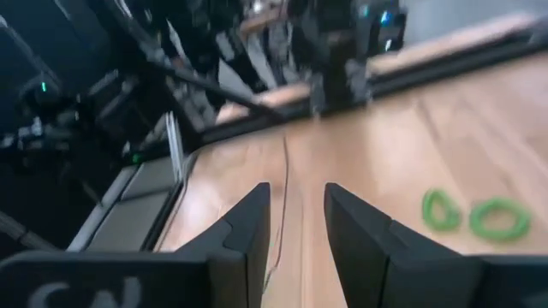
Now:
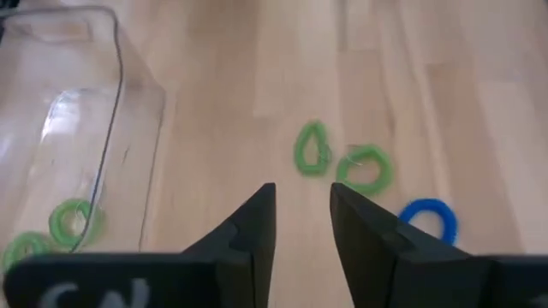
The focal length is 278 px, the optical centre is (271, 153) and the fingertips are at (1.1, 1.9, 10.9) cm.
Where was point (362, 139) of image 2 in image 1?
[483, 195]
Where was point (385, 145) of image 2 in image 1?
[508, 195]
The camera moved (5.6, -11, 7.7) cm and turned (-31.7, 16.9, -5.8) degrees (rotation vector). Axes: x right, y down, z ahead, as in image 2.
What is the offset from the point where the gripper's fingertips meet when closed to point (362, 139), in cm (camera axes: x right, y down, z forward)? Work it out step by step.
Match in image 1: (483, 195)
Lens distortion: small
Corrected for the turn = (483, 195) rotated by (31.7, -16.9, 5.8) degrees = (384, 56)
Disparity in y = 56 − 139 = -83 px
Pixels from centre = 56 − 153 = -97 px
Depth = (focal length × move down − pixels from centre × move ahead) / disparity = (278 × (-11) − (-97) × 7.7) / (-83) = (-3058 − (-746.9)) / (-83) = -2311.1 / (-83) = 27.8 cm
Right of the camera = (x − centre x) × depth / focal length = (362 − 271) × 27.8 / 278 = 9.1 cm
Down from the camera = (y − centre y) × depth / focal length = (139 − 153) × 27.8 / 278 = -1.4 cm
From the fingertips = (right, down, depth) − fingertips = (9.1, -1.4, 27.8) − (1.1, 1.9, 10.9) = (8.0, -3.3, 16.9) cm
Would closing now pinch that exact spot? no
